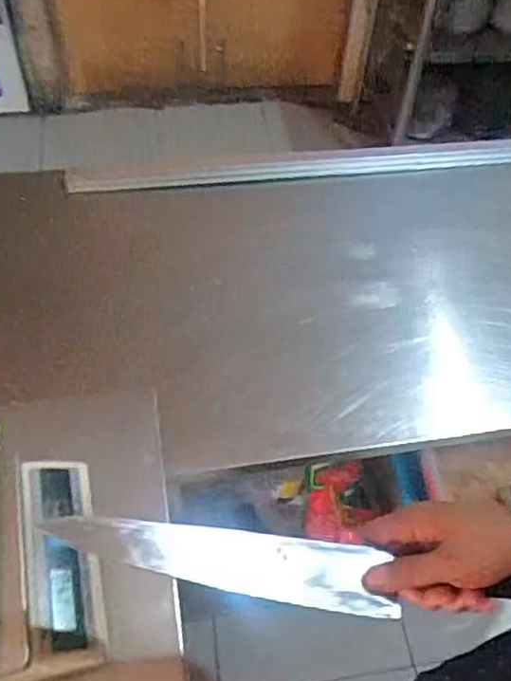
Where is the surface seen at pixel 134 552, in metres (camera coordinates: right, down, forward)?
(-0.083, 0.145, 0.458)

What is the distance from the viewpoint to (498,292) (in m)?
1.023

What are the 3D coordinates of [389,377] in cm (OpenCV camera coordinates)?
(17.6, 4.8, 86.2)

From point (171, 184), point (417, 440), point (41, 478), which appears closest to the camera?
point (41, 478)

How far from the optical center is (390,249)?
97.8cm

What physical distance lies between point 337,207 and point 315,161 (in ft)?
0.325

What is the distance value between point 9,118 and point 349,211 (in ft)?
5.907

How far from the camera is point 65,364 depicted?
31.90 inches

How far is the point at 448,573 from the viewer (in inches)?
18.88

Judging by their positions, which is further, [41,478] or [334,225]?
[334,225]

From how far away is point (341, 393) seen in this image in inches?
32.88

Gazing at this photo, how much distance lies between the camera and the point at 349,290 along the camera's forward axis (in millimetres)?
927

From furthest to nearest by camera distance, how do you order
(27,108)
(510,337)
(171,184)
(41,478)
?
1. (27,108)
2. (171,184)
3. (510,337)
4. (41,478)

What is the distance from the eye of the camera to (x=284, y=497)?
1.300 meters

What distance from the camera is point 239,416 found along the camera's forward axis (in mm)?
800

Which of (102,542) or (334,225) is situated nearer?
(102,542)

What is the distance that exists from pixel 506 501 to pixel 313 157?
69.7 centimetres

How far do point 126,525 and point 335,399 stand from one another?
16.21 inches

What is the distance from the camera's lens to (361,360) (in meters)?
0.874

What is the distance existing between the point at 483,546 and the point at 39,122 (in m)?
2.335

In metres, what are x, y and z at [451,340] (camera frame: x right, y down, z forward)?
(0.272, -0.001, 0.906)

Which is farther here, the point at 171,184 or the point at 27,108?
the point at 27,108

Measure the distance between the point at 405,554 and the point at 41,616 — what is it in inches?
11.43
